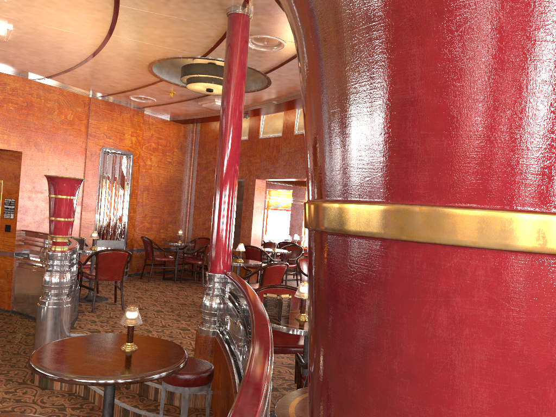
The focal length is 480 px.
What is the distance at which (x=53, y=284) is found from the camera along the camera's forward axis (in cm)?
483

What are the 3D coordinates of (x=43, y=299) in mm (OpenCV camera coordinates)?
(-2363, 848, 4845)

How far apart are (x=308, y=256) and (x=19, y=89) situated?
26.5ft

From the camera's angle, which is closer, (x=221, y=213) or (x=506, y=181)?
(x=506, y=181)

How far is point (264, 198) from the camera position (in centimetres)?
944

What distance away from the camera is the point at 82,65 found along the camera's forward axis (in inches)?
256

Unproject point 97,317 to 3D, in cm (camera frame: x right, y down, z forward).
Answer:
(-218, 123, 582)

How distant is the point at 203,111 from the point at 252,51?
3663 millimetres

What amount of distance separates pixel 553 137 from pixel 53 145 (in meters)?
8.41

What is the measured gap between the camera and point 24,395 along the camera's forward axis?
4363 mm

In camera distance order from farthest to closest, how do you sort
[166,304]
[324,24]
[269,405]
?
[166,304] → [269,405] → [324,24]

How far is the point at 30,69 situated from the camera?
6.89 m

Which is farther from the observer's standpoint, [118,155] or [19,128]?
[118,155]

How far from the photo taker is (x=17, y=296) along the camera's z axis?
23.8 feet

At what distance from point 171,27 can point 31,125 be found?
3.73m

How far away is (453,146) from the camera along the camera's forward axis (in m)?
0.26

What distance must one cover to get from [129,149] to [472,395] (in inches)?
362

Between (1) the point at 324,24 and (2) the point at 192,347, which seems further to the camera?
(2) the point at 192,347

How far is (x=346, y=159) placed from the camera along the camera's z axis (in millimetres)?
312

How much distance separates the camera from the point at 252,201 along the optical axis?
930cm

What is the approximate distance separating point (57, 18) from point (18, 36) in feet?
3.22

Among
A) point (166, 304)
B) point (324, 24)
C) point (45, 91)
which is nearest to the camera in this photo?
point (324, 24)

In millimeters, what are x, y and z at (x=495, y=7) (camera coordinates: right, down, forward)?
(111, -106, 246)
